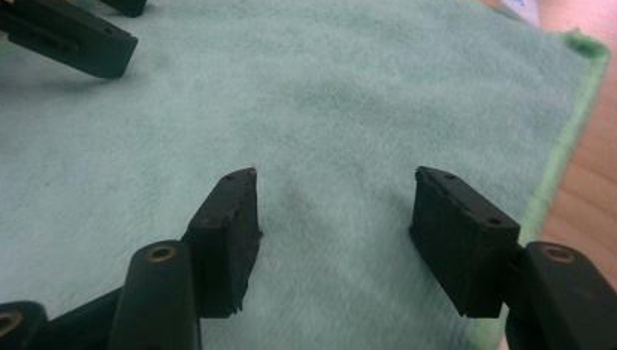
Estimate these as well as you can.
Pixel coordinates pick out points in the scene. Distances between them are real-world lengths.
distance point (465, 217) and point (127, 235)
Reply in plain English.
I get 9.4 centimetres.

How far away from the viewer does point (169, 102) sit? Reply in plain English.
Approximately 14.4 centimetres.

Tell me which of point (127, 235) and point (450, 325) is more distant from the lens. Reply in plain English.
Point (127, 235) is further.

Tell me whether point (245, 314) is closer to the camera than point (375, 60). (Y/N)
Y

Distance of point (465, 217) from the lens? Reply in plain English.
6.9 centimetres or so.

